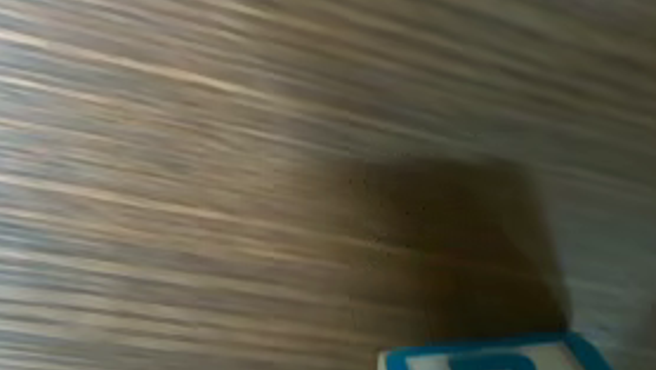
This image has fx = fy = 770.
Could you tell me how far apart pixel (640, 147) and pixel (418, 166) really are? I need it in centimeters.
2.9 centimeters
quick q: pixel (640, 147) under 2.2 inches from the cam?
no
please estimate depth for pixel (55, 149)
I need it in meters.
0.081 meters
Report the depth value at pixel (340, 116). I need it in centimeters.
8.5 centimeters
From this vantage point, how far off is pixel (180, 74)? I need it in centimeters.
8.0 centimeters
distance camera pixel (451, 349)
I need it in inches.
3.8 inches
